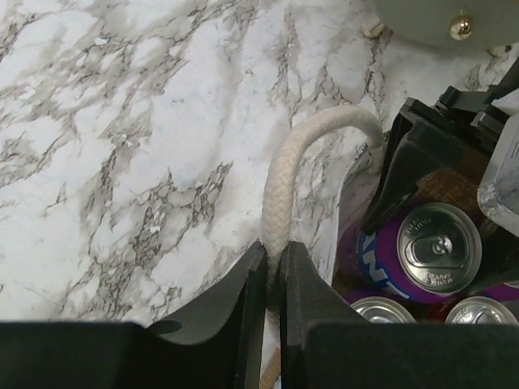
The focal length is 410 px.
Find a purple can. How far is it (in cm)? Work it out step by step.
Pixel: (422, 257)
Endpoints: (362, 274), (480, 239)
Size in pixels = sqrt((480 - 362)**2 + (274 - 239)**2) = 123 px
True size ~ 7.5 cm
Distance = focal length * true size / size in pixels = 410 * 7.5 / 123 = 25.0 cm
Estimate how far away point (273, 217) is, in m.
0.130
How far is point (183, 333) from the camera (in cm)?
6.8
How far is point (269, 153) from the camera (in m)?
0.395
